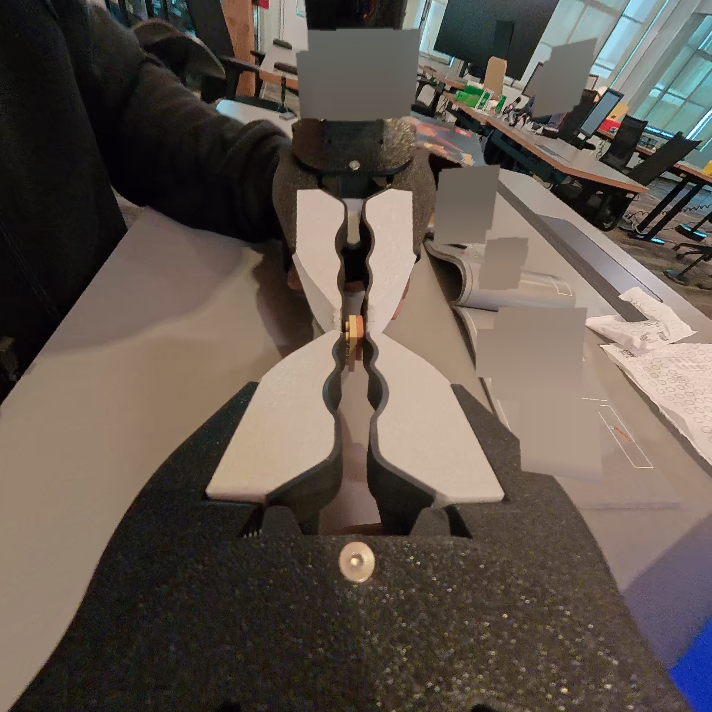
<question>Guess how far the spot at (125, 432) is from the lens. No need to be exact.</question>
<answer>6 inches.</answer>
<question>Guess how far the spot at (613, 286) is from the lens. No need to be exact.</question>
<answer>17 inches.</answer>
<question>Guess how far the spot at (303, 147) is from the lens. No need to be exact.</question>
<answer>7 inches.</answer>
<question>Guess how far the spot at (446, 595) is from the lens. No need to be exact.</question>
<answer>2 inches.</answer>
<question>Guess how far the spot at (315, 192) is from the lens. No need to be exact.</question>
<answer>7 inches.</answer>
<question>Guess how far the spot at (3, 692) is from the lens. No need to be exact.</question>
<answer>4 inches.</answer>
